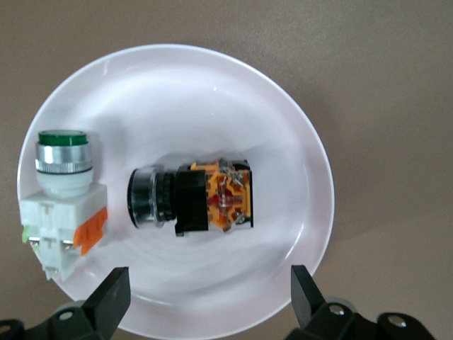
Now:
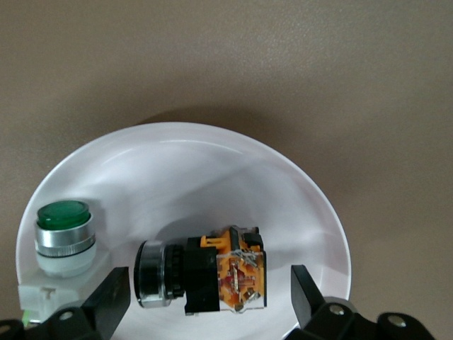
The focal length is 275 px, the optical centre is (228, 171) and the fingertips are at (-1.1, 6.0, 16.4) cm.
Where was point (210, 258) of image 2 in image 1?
[199, 180]
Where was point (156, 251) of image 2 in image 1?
[147, 174]
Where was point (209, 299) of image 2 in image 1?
[198, 218]
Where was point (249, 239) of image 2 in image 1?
[237, 163]
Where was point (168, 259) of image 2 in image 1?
[159, 183]
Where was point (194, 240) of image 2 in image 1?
[184, 166]
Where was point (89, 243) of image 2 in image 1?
[87, 166]
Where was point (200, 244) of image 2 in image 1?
[190, 167]
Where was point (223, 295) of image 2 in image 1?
[211, 215]
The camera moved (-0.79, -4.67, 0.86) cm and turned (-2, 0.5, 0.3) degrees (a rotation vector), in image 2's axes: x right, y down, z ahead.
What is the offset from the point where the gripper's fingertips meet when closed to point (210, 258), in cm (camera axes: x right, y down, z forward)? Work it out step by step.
In image 1: (199, 180)
Lens distortion: small
With the camera's turn undone = (199, 180) rotated by (2, -0.5, -0.3) degrees = (197, 171)
Shift in y = 171 − 258 = -87 px
Pixels from centre = 171 − 171 = 0 px
Depth = (focal length × move down − pixels from centre × move ahead) ÷ shift = (275 × (-4.67) − 0 × 0.86) ÷ (-87) = (-1284.25 − 0) ÷ (-87) = -1284.25 ÷ (-87) = 14.8 cm
Right of the camera = (x − centre x) × depth ÷ focal length = (210 − 228) × 14.8 ÷ 275 = -1.0 cm
Down from the camera = (y − centre y) × depth ÷ focal length = (258 − 171) × 14.8 ÷ 275 = 4.7 cm
From the fingertips = (right, down, depth) − fingertips = (-1.0, 4.7, 14.8) − (-1.1, 6.0, 16.4) = (0.1, -1.3, -1.6) cm
Would closing now pinch that exact spot? maybe
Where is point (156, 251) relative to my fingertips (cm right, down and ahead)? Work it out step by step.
In image 1: (147, 174)
Lens distortion: small
With the camera's turn undone = (147, 174) rotated by (2, -0.5, -0.3) degrees = (144, 165)
Shift in y = 165 − 251 = -86 px
Pixels from centre = 165 − 171 = -6 px
Depth = (focal length × move down − pixels from centre × move ahead) ÷ shift = (275 × (-4.67) − (-6) × 0.86) ÷ (-86) = (-1284.25 − (-5.16)) ÷ (-86) = -1279.09 ÷ (-86) = 14.9 cm
Right of the camera = (x − centre x) × depth ÷ focal length = (156 − 228) × 14.9 ÷ 275 = -3.9 cm
Down from the camera = (y − centre y) × depth ÷ focal length = (251 − 171) × 14.9 ÷ 275 = 4.3 cm
From the fingertips = (right, down, depth) − fingertips = (-3.9, 4.3, 14.9) − (-1.1, 6.0, 16.4) = (-2.8, -1.7, -1.5) cm
Would closing now pinch that exact spot? no
